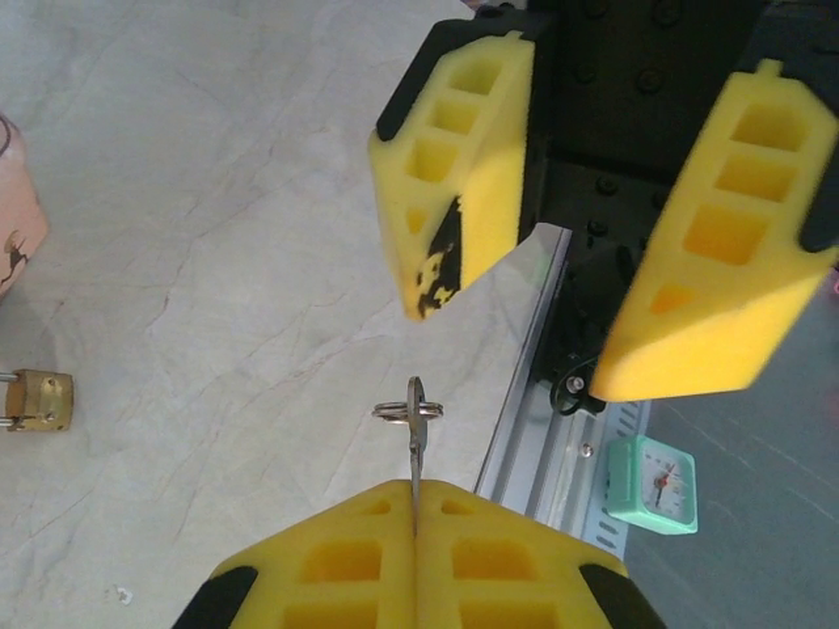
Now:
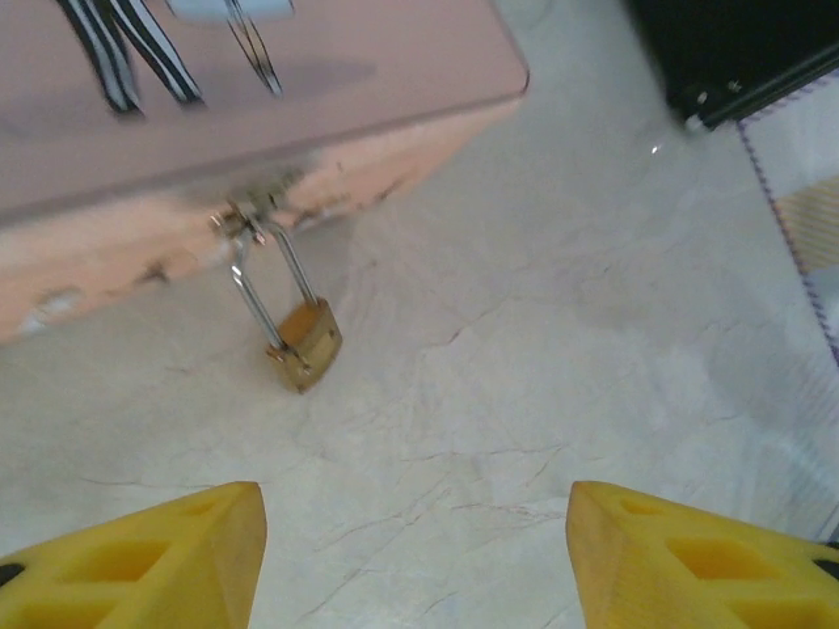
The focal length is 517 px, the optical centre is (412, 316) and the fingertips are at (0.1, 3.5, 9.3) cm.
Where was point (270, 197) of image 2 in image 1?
out of view
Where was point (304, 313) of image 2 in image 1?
[13, 390]
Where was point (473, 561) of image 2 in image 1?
[278, 428]
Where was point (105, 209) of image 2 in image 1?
out of view
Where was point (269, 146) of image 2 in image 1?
out of view
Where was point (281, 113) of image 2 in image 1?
out of view
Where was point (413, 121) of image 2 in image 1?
out of view
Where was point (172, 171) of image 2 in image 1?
out of view
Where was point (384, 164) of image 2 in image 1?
out of view
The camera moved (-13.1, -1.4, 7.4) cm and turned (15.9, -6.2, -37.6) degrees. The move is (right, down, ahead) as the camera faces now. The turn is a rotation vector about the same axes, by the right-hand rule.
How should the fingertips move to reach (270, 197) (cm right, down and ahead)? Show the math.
Same point in image 1: out of view, so can't triangulate
Depth by eye ≈ 14.5 cm
Right of the camera = (x − centre x) × depth / focal length = (270 − 412) × 14.5 / 517 = -4.0 cm
Down from the camera = (y − centre y) × depth / focal length = (197 − 316) × 14.5 / 517 = -3.3 cm
From the fingertips = (right, down, depth) − fingertips = (-4.0, -3.3, 14.5) − (0.1, 3.5, 9.3) = (-4.1, -6.8, 5.2) cm
Between the fingers? no
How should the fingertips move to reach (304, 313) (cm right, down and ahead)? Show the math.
Same point in image 1: (13, 390)
Lens distortion: small
Corrected for the turn = (13, 390) rotated by (-15.9, 6.2, 37.6) degrees = (81, 289)
Parallax in x = 81 − 304 = -223 px
Pixels from centre = 81 − 412 = -331 px
Depth = (focal length × move right − pixels from centre × move ahead) / parallax = (517 × (-13.1) − (-331) × 7.4) / (-223) = (-6772.7 − (-2449.4)) / (-223) = -4323.3 / (-223) = 19.4 cm
Right of the camera = (x − centre x) × depth / focal length = (304 − 412) × 19.4 / 517 = -4.1 cm
Down from the camera = (y − centre y) × depth / focal length = (313 − 316) × 19.4 / 517 = -0.1 cm
From the fingertips = (right, down, depth) − fingertips = (-4.1, -0.1, 19.4) − (0.1, 3.5, 9.3) = (-4.2, -3.6, 10.1) cm
Between the fingers? no
